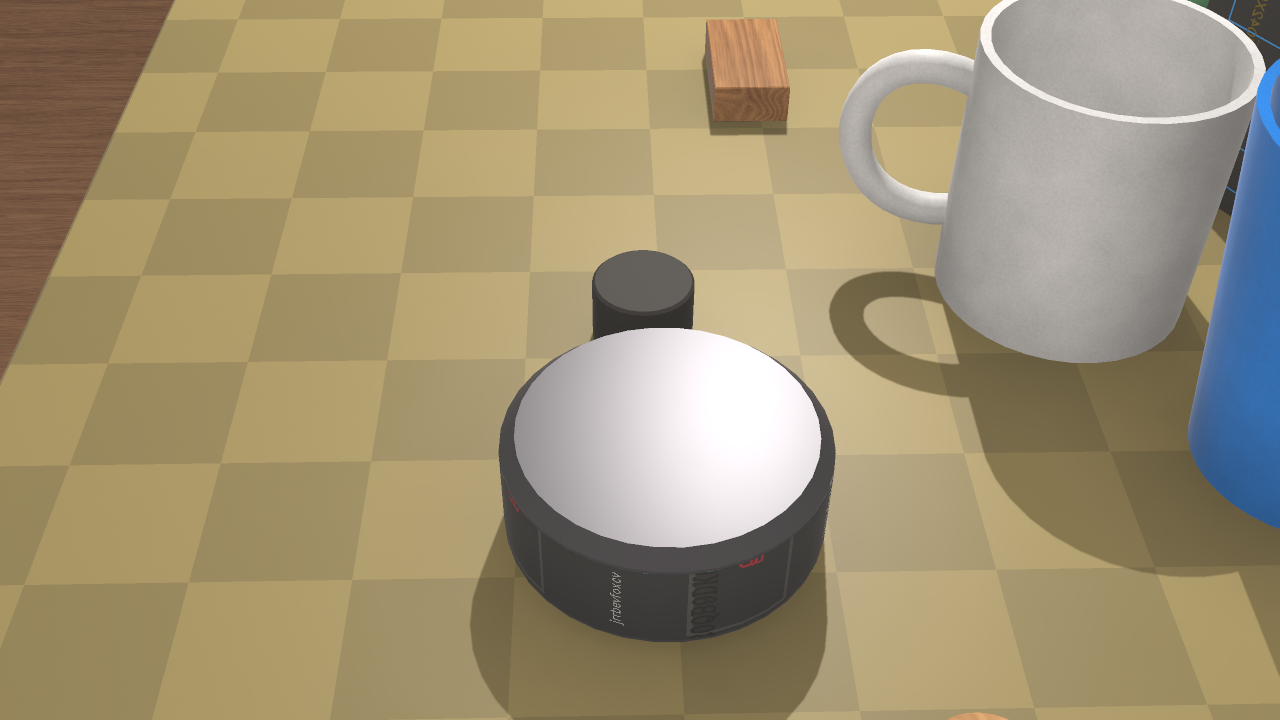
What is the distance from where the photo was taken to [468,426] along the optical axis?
39.5 centimetres

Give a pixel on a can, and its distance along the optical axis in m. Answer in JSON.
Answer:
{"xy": [666, 483], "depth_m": 0.332}

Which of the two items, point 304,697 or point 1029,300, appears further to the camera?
point 1029,300

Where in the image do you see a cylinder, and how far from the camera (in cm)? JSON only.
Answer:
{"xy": [641, 293], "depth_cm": 40.6}

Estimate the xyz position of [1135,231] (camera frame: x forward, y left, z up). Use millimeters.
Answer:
(384, -138, 36)

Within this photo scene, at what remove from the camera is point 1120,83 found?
43.3 cm

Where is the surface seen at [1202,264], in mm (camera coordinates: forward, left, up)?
(453, -185, 31)

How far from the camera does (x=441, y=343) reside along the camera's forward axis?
0.421 meters

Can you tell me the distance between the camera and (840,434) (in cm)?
39.4

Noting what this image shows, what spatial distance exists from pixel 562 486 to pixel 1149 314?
19.2 cm

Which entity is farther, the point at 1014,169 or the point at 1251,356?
the point at 1014,169

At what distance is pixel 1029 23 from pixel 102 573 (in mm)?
307

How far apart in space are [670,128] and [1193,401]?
0.694 ft

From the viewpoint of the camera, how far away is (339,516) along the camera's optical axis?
37.0 cm

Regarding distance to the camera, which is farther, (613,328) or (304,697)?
(613,328)

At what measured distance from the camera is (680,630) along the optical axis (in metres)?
0.333

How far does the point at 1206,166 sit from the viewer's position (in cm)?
37.5

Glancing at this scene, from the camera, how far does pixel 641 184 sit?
0.483 meters

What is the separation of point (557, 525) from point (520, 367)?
97 mm
